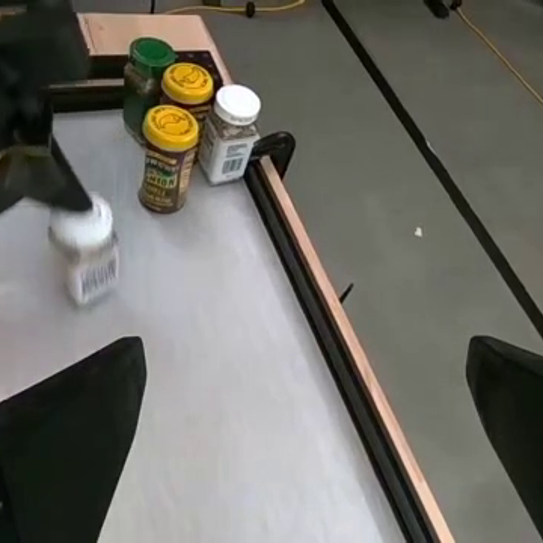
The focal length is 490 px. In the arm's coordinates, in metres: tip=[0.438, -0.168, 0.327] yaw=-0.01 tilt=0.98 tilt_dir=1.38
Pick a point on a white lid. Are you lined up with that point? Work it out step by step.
White lid: pixel (237, 100)
Going straight down, the gripper lands at: (164, 532)
Offset right in the image ≈ 0.019 m
Offset up in the image ≈ 0.369 m
Image right, in the arm's axes = (cos(yaw), sin(yaw)) = (cos(-0.01), sin(-0.01)) = (1.000, -0.010)
Image up, in the arm's axes = (-sin(yaw), cos(yaw)) = (0.010, 1.000)
Move = offset right * image right + offset up * image up = 0.019 * (1.000, -0.010) + 0.369 * (0.010, 1.000) = (0.023, 0.369) m
New position = tip + move = (0.438, -0.168) + (0.023, 0.369) = (0.461, 0.201) m
Distance to move = sqrt(0.023^2 + 0.369^2) = 0.370 m
Lined up (within 0.02 m)? 0.370 >= 0.02, so no
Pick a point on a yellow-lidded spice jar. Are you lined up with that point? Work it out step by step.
Yellow-lidded spice jar: pixel (171, 127)
Going straight down, the gripper lands at: (164, 532)
Offset right in the image ≈ -0.040 m
Offset up in the image ≈ 0.314 m
Image right, in the arm's axes = (cos(yaw), sin(yaw)) = (cos(-0.01), sin(-0.01)) = (1.000, -0.010)
Image up, in the arm's axes = (-sin(yaw), cos(yaw)) = (0.010, 1.000)
Move = offset right * image right + offset up * image up = -0.040 * (1.000, -0.010) + 0.314 * (0.010, 1.000) = (-0.037, 0.314) m
New position = tip + move = (0.438, -0.168) + (-0.037, 0.314) = (0.401, 0.146) m
Distance to move = sqrt((-0.037)^2 + 0.314^2) = 0.316 m
Lined up (within 0.02 m)? 0.316 >= 0.02, so no
